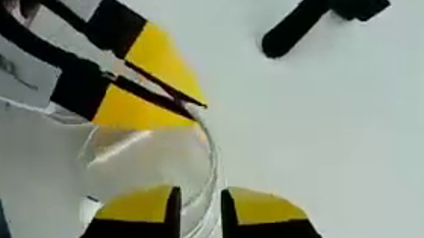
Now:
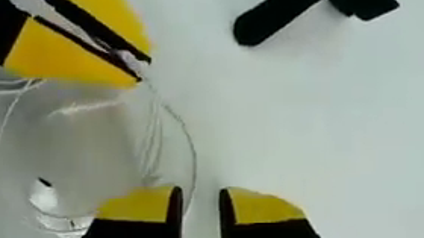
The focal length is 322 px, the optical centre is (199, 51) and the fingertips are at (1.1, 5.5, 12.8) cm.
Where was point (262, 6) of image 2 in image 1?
[281, 25]
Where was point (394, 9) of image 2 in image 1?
[386, 8]
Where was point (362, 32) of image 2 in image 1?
[365, 35]
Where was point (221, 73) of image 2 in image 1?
[251, 88]
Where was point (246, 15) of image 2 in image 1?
[270, 33]
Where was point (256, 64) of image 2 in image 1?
[280, 76]
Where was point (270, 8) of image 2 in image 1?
[287, 25]
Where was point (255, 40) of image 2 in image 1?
[279, 52]
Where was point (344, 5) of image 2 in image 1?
[345, 12]
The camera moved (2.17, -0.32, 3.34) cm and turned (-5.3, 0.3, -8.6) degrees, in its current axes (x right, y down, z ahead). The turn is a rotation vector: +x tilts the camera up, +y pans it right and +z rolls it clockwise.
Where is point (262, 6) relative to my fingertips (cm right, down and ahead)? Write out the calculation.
Match in image 1: (281, 25)
Lens distortion: small
Corrected for the turn = (281, 25) rotated by (5.3, -0.3, 8.6) degrees = (285, 7)
Disparity in x = 285 - 262 = 23 px
Pixels from centre = 285 - 199 = 86 px
Depth = (focal length · move right - pixels from centre · move ahead) / disparity = (322 · 2.17 - 86 · 3.34) / 23 = (698.74 - 287.24) / 23 = 411.5 / 23 = 17.9 cm
Right of the camera = (x - centre x) · depth / focal length = (262 - 199) · 17.9 / 322 = 3.5 cm
Down from the camera = (y - centre y) · depth / focal length = (6 - 51) · 17.9 / 322 = -2.5 cm
Offset = (right, down, depth) - fingertips = (3.5, -2.5, 17.9) - (1.1, 5.5, 12.8) = (2.4, -8.0, 5.1) cm
Between the fingers? no
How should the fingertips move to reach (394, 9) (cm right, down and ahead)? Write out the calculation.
Match in image 1: (386, 8)
Lens distortion: too large to triangulate
Estimated depth ≈ 20.3 cm
Right of the camera ≈ 14.3 cm
Down from the camera ≈ -3.0 cm
Offset = (right, down, depth) - fingertips = (14.3, -3.0, 20.3) - (1.1, 5.5, 12.8) = (13.2, -8.5, 7.5) cm
Between the fingers? no
